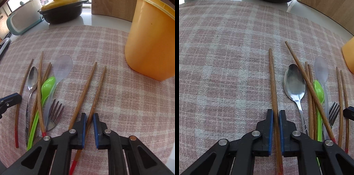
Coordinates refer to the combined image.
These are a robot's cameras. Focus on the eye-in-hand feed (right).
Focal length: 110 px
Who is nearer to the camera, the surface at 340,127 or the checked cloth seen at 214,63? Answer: The checked cloth seen at 214,63
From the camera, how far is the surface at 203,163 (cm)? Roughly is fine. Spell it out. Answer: Five centimetres
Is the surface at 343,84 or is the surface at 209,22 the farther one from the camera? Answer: The surface at 343,84
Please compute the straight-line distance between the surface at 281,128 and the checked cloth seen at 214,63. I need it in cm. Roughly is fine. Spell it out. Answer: Eleven centimetres
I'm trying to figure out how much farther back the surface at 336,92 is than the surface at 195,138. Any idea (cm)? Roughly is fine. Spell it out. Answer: Eight centimetres
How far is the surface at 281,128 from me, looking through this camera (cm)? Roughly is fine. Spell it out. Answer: Nine centimetres
